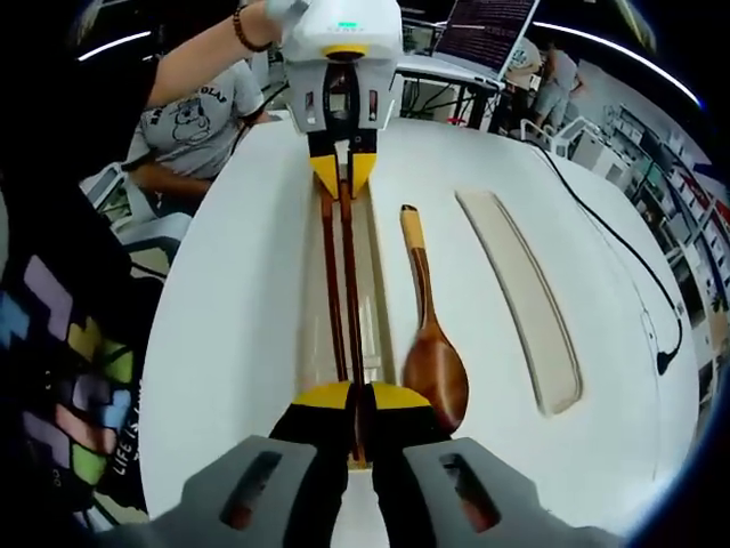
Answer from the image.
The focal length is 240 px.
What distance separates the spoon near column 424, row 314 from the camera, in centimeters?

15

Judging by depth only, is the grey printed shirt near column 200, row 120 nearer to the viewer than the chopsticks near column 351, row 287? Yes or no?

No

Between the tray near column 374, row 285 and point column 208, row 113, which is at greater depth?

point column 208, row 113

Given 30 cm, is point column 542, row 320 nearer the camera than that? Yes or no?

Yes

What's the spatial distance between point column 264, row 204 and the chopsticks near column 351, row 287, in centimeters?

13

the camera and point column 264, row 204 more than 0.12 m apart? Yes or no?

Yes

